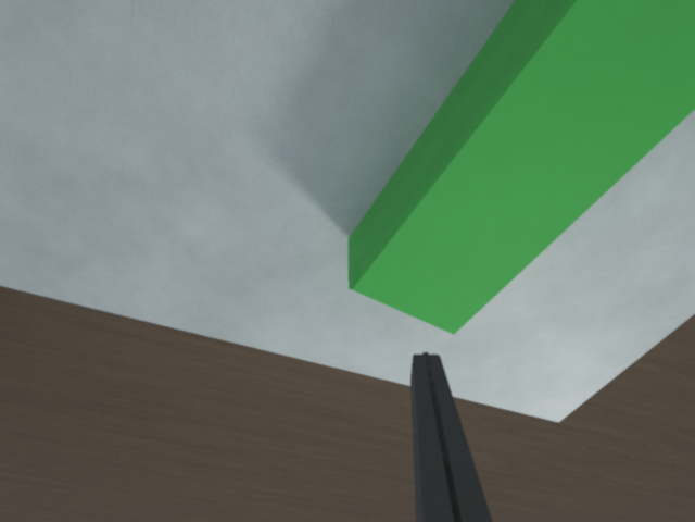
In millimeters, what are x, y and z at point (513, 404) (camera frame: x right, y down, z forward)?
(118, 102, 291)

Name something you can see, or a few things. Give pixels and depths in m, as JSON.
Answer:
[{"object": "block", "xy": [523, 150], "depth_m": 0.136}]

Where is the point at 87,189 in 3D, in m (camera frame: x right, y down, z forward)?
(-0.120, -0.033, 0.188)

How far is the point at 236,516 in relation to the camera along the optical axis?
89.97 inches

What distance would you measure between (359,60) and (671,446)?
7.929ft

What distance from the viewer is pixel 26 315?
134.1 centimetres

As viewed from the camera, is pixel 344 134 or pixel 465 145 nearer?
pixel 465 145

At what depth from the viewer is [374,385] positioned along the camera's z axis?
1571 millimetres

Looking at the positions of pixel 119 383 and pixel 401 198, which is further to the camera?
pixel 119 383

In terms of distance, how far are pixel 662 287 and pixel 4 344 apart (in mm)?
1838

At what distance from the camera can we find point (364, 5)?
145mm

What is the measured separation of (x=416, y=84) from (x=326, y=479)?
2.19 meters

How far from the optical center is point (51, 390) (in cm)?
158.6

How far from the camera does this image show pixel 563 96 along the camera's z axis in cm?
12.5

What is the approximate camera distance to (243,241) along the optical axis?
20.6 centimetres

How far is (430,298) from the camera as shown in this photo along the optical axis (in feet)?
0.58

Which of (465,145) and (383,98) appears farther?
(383,98)

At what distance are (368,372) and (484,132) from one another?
181 millimetres
